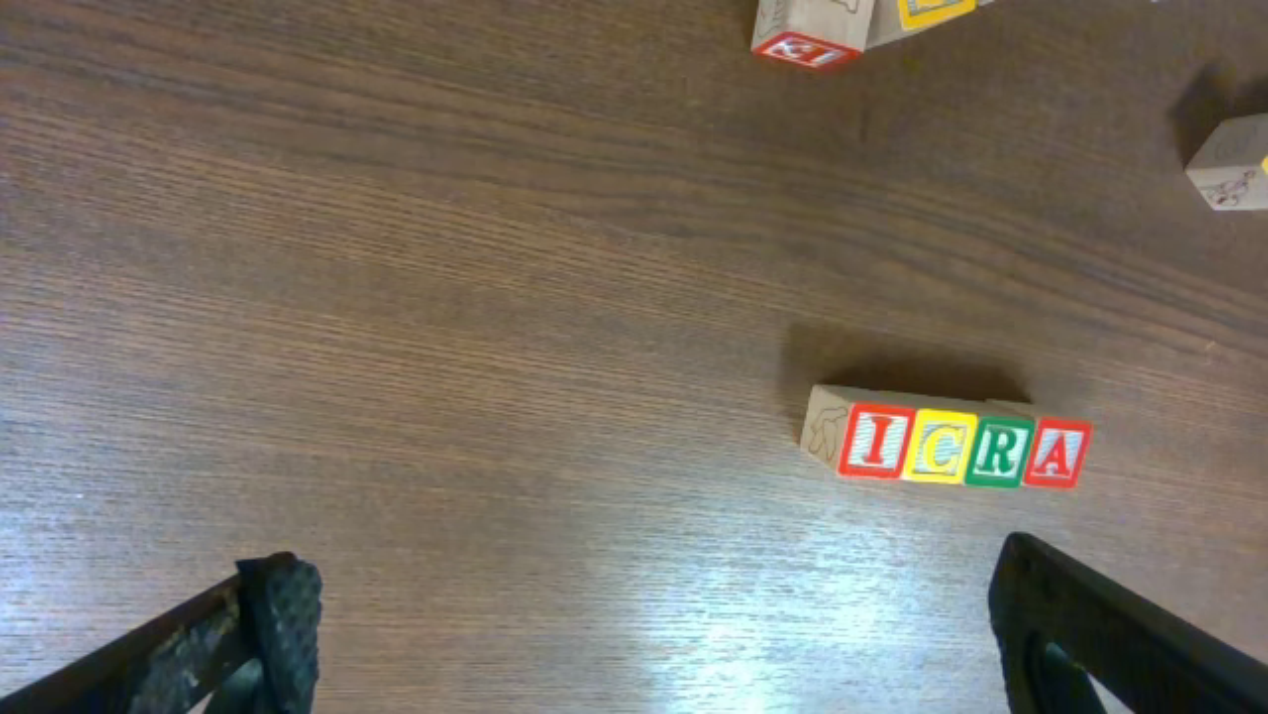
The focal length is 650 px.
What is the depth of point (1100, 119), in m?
0.281
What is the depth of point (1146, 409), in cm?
32.3
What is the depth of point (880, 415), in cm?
24.7
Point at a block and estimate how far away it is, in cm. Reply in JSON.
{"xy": [807, 30], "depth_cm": 21.0}
